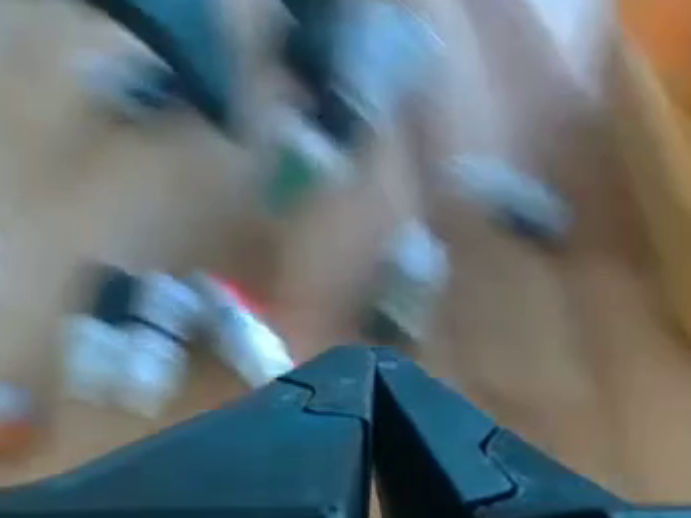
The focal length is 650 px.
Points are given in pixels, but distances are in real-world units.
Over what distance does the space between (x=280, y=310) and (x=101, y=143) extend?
0.123m

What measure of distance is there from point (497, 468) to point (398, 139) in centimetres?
24.3

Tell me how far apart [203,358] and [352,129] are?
12.0 centimetres

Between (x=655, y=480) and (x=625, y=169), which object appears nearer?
(x=655, y=480)

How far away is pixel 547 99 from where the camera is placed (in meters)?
0.314

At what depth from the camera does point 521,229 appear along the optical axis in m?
0.265

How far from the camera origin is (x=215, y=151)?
0.290 m

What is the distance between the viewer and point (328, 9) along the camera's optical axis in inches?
8.35

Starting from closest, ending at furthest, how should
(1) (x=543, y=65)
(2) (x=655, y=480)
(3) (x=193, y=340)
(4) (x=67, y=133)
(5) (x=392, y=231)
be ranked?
(2) (x=655, y=480) → (3) (x=193, y=340) → (5) (x=392, y=231) → (4) (x=67, y=133) → (1) (x=543, y=65)

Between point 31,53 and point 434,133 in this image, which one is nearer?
point 434,133

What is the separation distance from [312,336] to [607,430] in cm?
10.3

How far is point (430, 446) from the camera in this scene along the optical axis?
0.071 metres

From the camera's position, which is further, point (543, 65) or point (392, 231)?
point (543, 65)

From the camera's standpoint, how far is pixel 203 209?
0.270 m

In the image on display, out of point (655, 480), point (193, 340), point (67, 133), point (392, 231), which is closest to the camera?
point (655, 480)

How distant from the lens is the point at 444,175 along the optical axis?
28.3 centimetres

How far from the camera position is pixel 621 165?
0.282 meters

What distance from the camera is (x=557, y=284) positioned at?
251mm

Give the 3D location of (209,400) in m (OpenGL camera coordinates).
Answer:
(-0.046, -0.048, -0.220)

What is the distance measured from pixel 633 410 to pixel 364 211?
12.2cm

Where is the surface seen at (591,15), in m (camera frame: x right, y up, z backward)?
(0.131, 0.130, -0.356)

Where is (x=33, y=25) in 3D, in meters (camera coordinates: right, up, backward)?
(-0.170, 0.127, -0.346)

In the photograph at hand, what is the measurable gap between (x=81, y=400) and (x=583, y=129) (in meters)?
0.239
